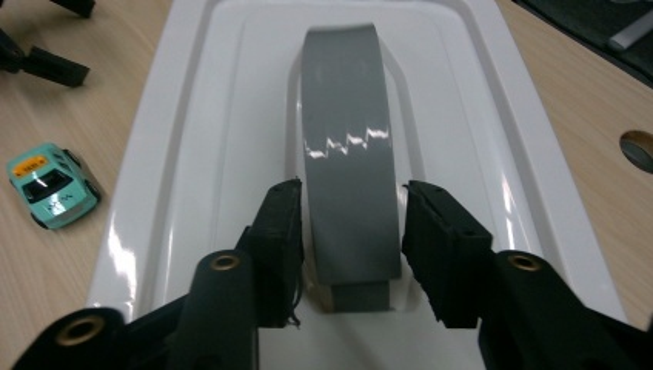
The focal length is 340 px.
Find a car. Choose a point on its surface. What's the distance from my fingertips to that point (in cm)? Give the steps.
Where the fingertips would meet: at (352, 210), depth ≈ 11.2 cm
Car: at (60, 196), depth ≈ 22.7 cm
Ahead = object depth - fingertip depth = 22.7 - 11.2 = 11.5 cm
Right of the fingertips ≈ -19.0 cm
Down from the fingertips ≈ -0.1 cm
Straight-line distance = √(ahead² + right² + down²) = √(11.5² + (-19.0)² + (-0.1)²) = 22.2 cm
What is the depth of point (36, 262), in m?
0.231
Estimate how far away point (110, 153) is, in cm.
27.4
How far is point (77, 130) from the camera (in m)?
0.282
